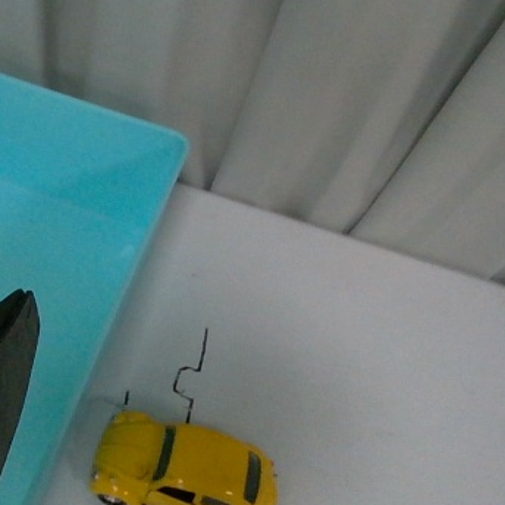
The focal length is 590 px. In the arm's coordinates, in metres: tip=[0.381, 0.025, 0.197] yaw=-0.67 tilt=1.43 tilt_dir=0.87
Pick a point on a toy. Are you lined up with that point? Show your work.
Toy: pixel (187, 473)
Going straight down, the gripper lands: below the image
Offset right in the image ≈ 0.038 m
Offset up in the image ≈ 0.077 m
Image right, in the arm's axes = (cos(yaw), sin(yaw)) = (cos(-0.67), sin(-0.67)) = (0.784, -0.621)
Image up, in the arm's axes = (-sin(yaw), cos(yaw)) = (0.621, 0.784)
Move = offset right × image right + offset up × image up = 0.038 × (0.784, -0.621) + 0.077 × (0.621, 0.784) = (0.078, 0.037) m
Target = tip + move = (0.381, 0.025) + (0.078, 0.037) = (0.459, 0.062) m
Distance to move = √(0.078² + 0.037²) = 0.086 m
Lined up (within 0.02 m)? 0.086 ≥ 0.02, so no
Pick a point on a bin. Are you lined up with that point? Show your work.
Bin: pixel (38, 97)
Going straight down, the gripper lands: below the image
Offset right in the image ≈ -0.092 m
Offset up in the image ≈ 0.280 m
Image right, in the arm's axes = (cos(yaw), sin(yaw)) = (cos(-0.67), sin(-0.67)) = (0.784, -0.621)
Image up, in the arm's axes = (-sin(yaw), cos(yaw)) = (0.621, 0.784)
Move = offset right × image right + offset up × image up = -0.092 × (0.784, -0.621) + 0.280 × (0.621, 0.784) = (0.102, 0.277) m
Target = tip + move = (0.381, 0.025) + (0.102, 0.277) = (0.483, 0.302) m
Distance to move = √(0.102² + 0.277²) = 0.295 m
Lined up (within 0.02 m)? 0.295 ≥ 0.02, so no
